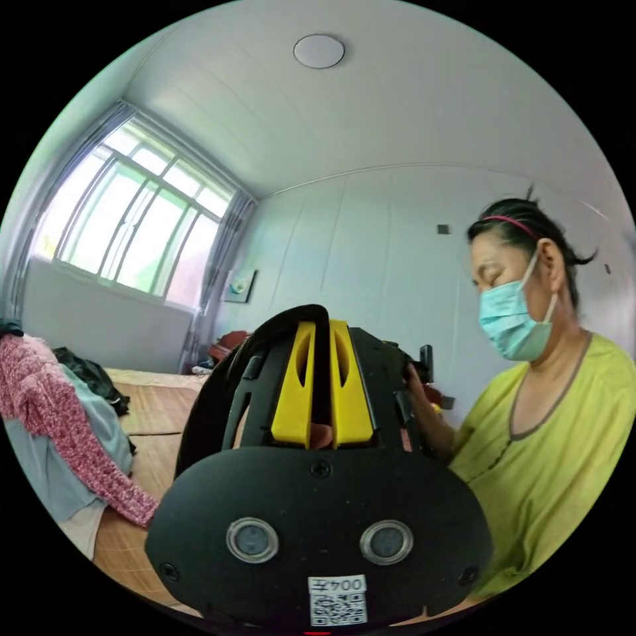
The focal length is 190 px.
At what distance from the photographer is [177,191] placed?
156.8cm

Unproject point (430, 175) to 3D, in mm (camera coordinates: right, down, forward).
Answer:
(1133, -1520, 1329)

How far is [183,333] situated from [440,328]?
2696 mm

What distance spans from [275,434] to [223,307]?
8.317 feet

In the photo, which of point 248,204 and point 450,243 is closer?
point 450,243

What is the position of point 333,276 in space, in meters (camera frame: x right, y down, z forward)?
(0.123, -0.431, 1.649)

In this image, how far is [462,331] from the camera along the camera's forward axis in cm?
112.8

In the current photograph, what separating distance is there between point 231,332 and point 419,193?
248.6cm

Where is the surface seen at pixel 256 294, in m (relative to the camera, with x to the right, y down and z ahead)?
(-0.725, -0.340, 2.032)

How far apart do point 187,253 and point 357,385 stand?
2.718 m

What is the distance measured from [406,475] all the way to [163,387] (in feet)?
5.092

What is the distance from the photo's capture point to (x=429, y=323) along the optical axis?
1248 mm

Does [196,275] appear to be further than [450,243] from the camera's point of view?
Yes

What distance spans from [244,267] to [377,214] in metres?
1.675

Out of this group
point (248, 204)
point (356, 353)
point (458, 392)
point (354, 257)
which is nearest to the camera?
point (356, 353)

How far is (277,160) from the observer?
5.563 feet

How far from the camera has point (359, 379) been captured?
8.1cm

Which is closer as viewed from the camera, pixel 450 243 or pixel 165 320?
pixel 450 243

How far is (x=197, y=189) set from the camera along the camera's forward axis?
182.4cm

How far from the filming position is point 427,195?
133.3cm

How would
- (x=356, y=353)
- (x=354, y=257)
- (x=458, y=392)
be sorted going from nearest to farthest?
1. (x=356, y=353)
2. (x=458, y=392)
3. (x=354, y=257)

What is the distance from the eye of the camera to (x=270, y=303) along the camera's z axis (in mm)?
1914

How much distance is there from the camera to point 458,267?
46.39 inches
